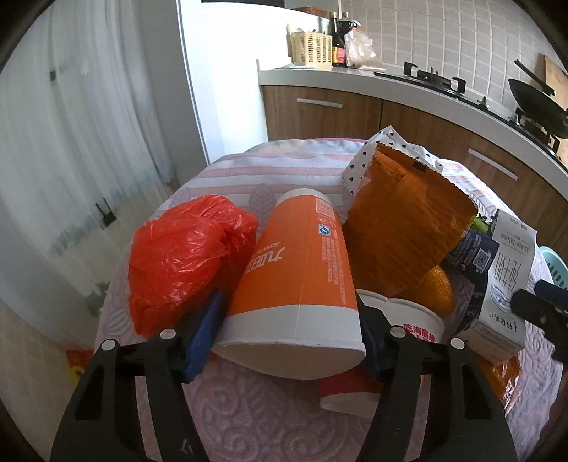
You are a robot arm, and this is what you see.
Question: What's the camera depth reading for the surface at column 423, row 178? Tell me briefly.
Answer: Maybe 11.6 centimetres.

Question: Which is closer to where the photo was taken from, the surface at column 378, row 280 or the surface at column 361, row 70? Tell me briefly.
Answer: The surface at column 378, row 280.

Question: Determine the additional camera distance of the surface at column 384, row 110 over the surface at column 311, row 371. Tell me briefly.
Answer: It's 33.1 centimetres farther away.

Question: the depth at the surface at column 159, row 276? Tell me briefly.
Answer: About 9.7 centimetres.

Question: Would the surface at column 134, row 112 be more than 100 centimetres from the camera in this shot? Answer yes or no.
Answer: no

Question: The surface at column 311, row 371 from the surface at column 361, row 70, distance? Tell me briefly.
Answer: Around 88.7 centimetres, point to point.

